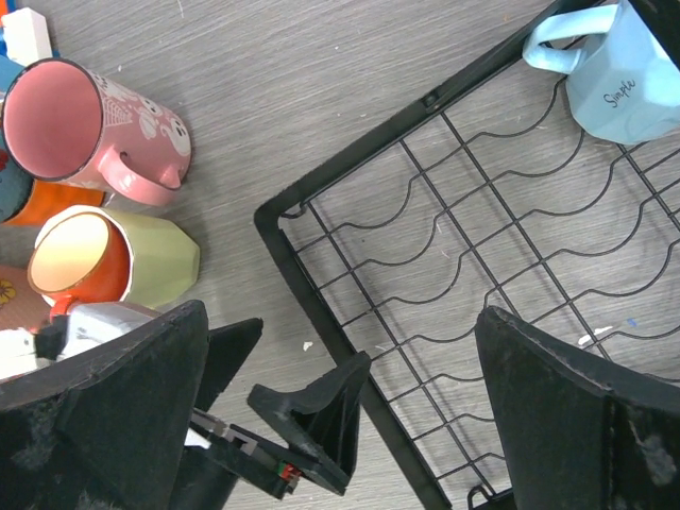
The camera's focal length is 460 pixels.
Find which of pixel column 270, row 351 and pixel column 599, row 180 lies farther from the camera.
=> Pixel column 270, row 351.
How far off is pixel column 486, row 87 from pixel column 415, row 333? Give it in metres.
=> 0.206 m.
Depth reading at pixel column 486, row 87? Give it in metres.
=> 0.363 m.
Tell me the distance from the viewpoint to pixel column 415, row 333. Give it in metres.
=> 0.380 m.
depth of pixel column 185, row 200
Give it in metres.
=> 0.432 m.
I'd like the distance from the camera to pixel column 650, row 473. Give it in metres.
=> 0.064 m.
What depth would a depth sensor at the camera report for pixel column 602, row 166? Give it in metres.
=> 0.342 m.
